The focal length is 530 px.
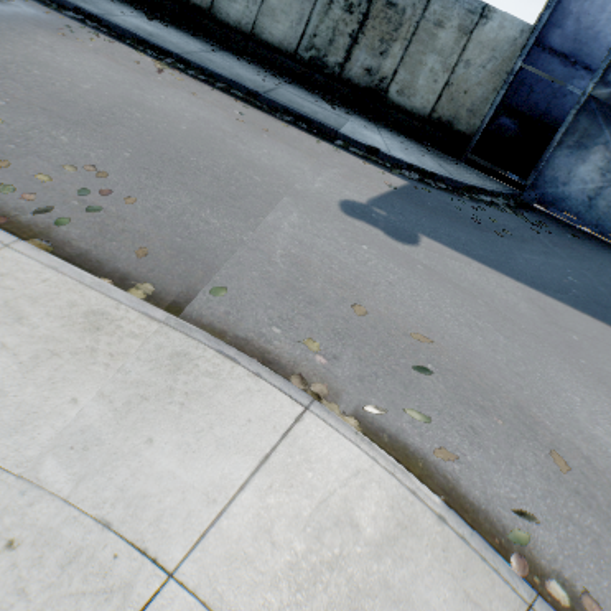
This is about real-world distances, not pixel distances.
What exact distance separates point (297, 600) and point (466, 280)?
17.1 ft

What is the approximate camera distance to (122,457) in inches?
108

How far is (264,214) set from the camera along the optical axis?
6.10m

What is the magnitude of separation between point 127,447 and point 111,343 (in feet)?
2.45

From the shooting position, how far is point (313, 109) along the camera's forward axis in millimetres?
10882

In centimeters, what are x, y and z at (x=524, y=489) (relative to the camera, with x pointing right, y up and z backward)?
(162, -132, -410)

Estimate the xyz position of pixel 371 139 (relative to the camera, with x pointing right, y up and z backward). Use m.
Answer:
(1.41, 3.58, -10.76)

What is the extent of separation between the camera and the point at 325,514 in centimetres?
296

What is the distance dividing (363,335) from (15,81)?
5339 millimetres

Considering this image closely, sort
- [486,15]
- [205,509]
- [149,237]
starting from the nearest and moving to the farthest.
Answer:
[205,509] < [149,237] < [486,15]

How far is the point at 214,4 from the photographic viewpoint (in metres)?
12.2

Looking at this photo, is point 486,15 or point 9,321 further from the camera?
point 486,15

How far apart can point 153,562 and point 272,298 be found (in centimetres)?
263

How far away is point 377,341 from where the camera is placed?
16.1 feet

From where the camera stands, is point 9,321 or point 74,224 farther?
point 74,224

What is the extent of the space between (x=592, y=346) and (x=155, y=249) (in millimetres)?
5601

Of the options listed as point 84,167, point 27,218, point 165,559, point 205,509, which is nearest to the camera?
point 165,559

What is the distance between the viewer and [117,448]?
276 cm

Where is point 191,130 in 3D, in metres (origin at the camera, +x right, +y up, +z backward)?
(-1.65, 2.57, -7.40)

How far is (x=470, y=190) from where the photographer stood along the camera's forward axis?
36.5ft

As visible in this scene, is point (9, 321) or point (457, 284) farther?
point (457, 284)

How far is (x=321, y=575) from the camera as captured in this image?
2.69 metres

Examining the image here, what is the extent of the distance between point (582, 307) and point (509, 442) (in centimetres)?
447
